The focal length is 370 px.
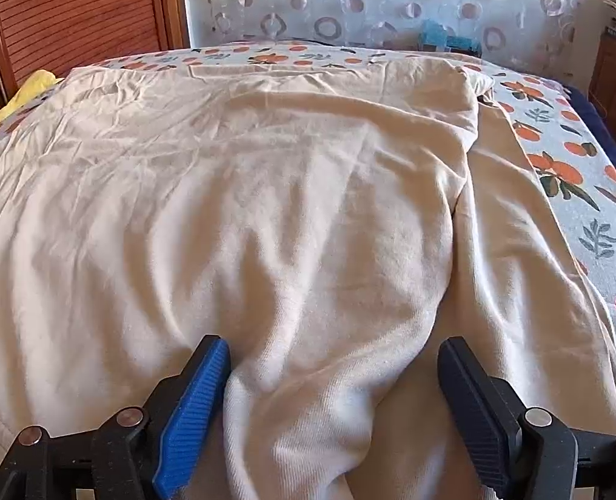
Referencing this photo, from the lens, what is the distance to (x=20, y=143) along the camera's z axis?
243mm

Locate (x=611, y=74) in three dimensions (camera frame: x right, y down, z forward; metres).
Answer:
(1.521, -0.906, 1.283)

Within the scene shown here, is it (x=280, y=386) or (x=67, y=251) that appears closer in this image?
(x=280, y=386)

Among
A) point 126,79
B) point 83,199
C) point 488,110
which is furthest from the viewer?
point 126,79

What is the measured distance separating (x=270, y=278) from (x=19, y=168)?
23.9cm

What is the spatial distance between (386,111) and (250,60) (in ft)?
0.781

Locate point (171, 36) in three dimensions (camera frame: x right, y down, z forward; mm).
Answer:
(-540, -817, 1214)

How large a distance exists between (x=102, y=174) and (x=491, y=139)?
0.248 m

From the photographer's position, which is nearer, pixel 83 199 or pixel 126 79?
pixel 83 199

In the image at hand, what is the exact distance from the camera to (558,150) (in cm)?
23.0

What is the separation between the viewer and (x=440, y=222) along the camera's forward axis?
15.5 centimetres

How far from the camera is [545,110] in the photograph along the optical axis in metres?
0.283

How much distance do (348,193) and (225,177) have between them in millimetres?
66

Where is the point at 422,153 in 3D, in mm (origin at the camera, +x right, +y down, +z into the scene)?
(60, -51, 188)

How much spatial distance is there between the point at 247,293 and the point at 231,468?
0.217 feet

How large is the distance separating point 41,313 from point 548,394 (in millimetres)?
207

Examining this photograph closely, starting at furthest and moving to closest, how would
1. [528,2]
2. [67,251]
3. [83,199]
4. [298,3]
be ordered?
[298,3]
[528,2]
[83,199]
[67,251]

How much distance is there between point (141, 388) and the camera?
0.115 metres

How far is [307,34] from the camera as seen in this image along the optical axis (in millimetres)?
1891

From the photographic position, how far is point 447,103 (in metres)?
0.232

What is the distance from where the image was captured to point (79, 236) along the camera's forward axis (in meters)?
0.167

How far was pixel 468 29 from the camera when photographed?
1.603 m

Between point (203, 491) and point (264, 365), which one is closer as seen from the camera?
point (203, 491)
